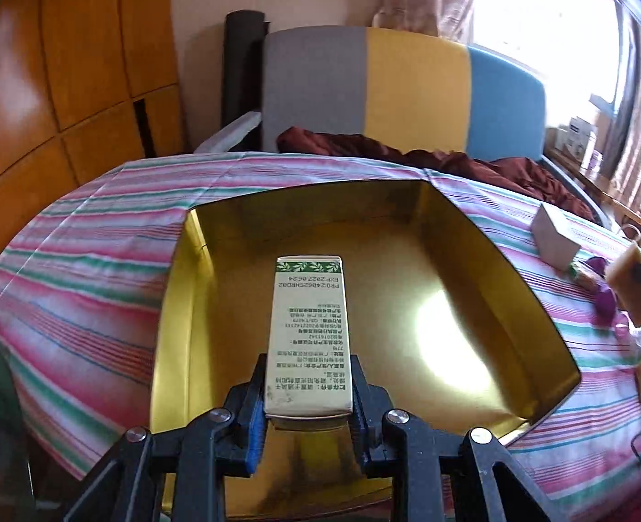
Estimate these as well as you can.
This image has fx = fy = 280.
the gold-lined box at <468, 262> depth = 0.257 meters
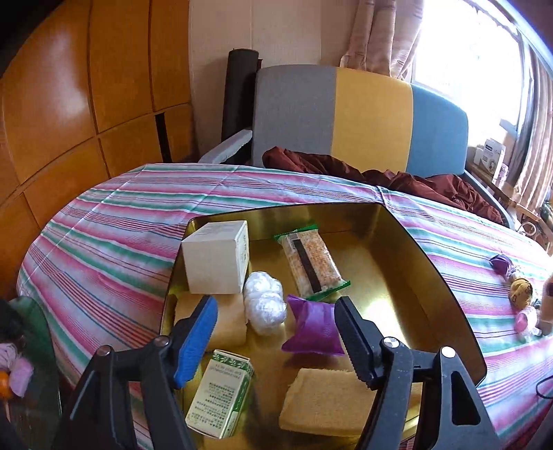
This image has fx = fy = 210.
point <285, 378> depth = 0.161 meters
